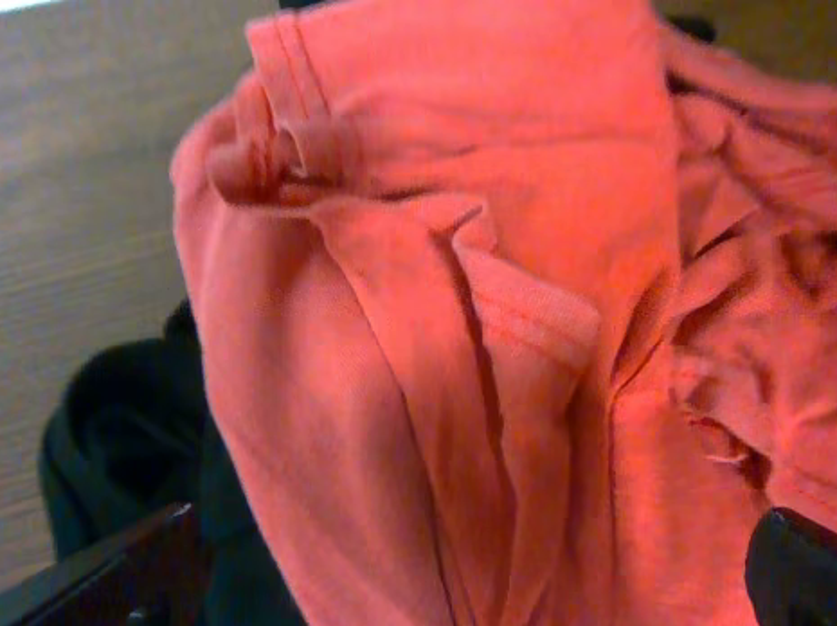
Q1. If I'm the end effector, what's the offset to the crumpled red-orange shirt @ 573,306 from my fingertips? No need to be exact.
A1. 2cm to the right, 2cm up, 5cm forward

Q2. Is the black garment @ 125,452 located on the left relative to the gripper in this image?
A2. yes

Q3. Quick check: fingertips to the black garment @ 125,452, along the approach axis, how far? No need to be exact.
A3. 5cm

